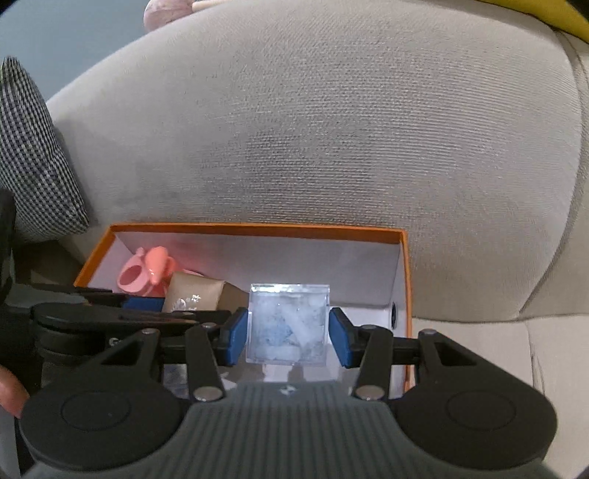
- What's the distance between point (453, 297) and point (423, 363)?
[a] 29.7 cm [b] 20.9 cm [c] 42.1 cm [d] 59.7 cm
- b
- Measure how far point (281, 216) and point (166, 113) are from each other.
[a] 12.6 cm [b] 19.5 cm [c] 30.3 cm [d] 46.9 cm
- a
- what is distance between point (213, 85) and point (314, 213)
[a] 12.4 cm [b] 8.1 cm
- a
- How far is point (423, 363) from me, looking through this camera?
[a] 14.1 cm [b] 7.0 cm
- b
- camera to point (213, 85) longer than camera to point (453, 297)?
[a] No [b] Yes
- a
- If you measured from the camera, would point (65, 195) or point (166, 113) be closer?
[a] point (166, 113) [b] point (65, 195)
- a
